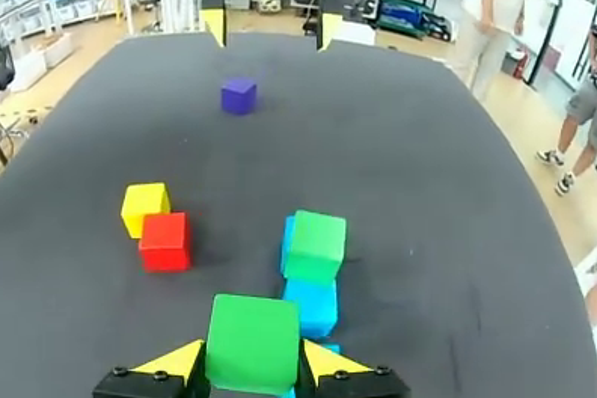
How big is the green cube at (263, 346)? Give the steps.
Actual size ≈ 2.8 cm
Endpoints: (207, 338), (298, 351)
Size in the image = √((298 − 207)² + (351 − 338)²) = 92 px
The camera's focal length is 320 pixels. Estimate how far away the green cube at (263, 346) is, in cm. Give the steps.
Depth = focal length × actual size / size in the image = 320 × 2.8 / 92 = 9.7 cm
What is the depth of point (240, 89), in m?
0.328
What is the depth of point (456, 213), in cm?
26.7
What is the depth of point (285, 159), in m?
0.300
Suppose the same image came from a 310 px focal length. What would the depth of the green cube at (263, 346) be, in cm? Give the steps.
Depth = focal length × actual size / size in the image = 310 × 2.8 / 92 = 9.4 cm
